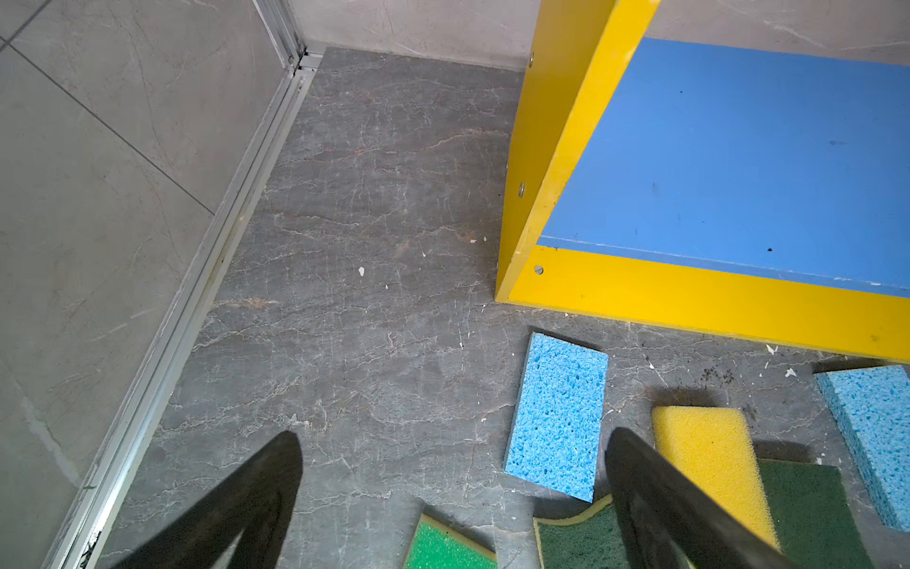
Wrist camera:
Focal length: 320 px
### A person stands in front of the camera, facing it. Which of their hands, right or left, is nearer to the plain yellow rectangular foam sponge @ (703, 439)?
Left.

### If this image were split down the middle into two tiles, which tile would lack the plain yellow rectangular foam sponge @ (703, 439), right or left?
Left.

